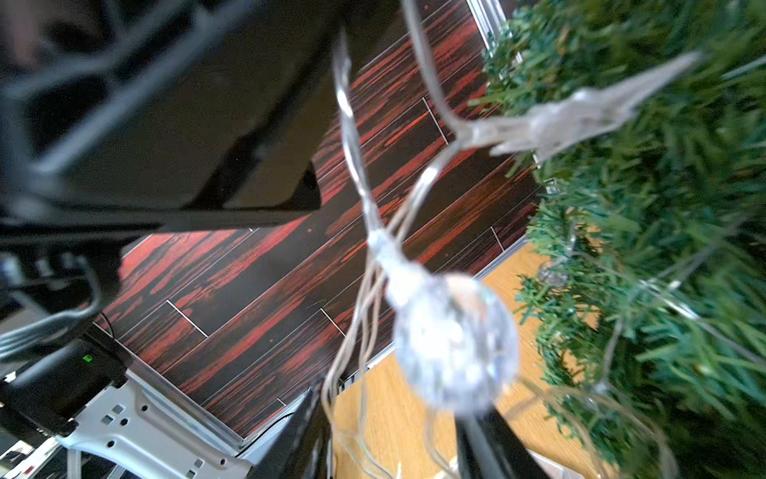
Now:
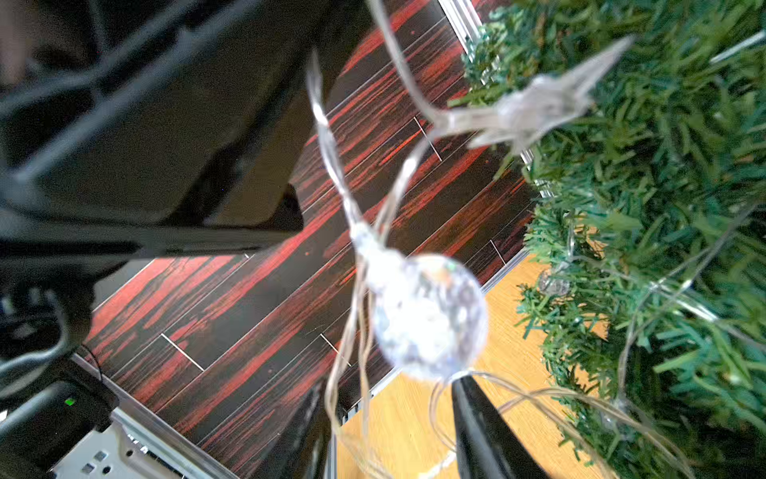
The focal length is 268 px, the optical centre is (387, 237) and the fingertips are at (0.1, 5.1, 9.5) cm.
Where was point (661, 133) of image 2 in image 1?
[667, 143]
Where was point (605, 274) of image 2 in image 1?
[601, 270]
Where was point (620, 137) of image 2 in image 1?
[628, 147]
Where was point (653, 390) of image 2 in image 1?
[633, 376]
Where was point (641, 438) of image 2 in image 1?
[618, 418]
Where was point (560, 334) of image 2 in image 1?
[554, 322]
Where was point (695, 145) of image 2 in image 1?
[698, 156]
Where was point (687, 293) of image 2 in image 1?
[673, 293]
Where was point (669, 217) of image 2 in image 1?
[666, 222]
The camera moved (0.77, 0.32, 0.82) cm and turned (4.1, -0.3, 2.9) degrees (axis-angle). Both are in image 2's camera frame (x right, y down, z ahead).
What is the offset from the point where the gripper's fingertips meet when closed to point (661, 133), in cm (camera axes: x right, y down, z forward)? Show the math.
Same point in image 1: (667, 143)
Lens distortion: small
Corrected for the turn = (667, 143) rotated by (-4.1, 0.3, -2.9) degrees = (659, 150)
Disparity in y = 150 - 133 = 17 px
Pixels from centre = 150 - 237 = -87 px
Depth = (focal length * move down - pixels from centre * move ahead) / disparity = (268 * 0.32 - (-87) * 0.82) / 17 = (85.76 - (-71.34)) / 17 = 157.1 / 17 = 9.2 cm
Right of the camera ≈ 9.5 cm
Down from the camera ≈ -3.4 cm
From the fingertips = (right, down, depth) - fingertips = (9.5, -3.4, 9.2) - (0.1, 5.1, 9.5) = (9.4, -8.5, -0.3) cm
Between the fingers? no
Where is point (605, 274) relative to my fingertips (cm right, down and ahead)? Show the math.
Same point in image 1: (601, 270)
Lens distortion: small
Corrected for the turn = (601, 270) rotated by (-4.1, 0.3, -2.9) degrees = (607, 279)
Disparity in y = 279 - 274 = 5 px, too small to triangulate
Estimated depth ≈ 13.1 cm
Right of the camera = (x - centre x) * depth / focal length = (605 - 387) * 13.1 / 268 = 10.7 cm
Down from the camera = (y - centre y) * depth / focal length = (274 - 237) * 13.1 / 268 = 1.8 cm
From the fingertips = (right, down, depth) - fingertips = (10.7, 1.8, 13.1) - (0.1, 5.1, 9.5) = (10.6, -3.3, 3.6) cm
Between the fingers? no
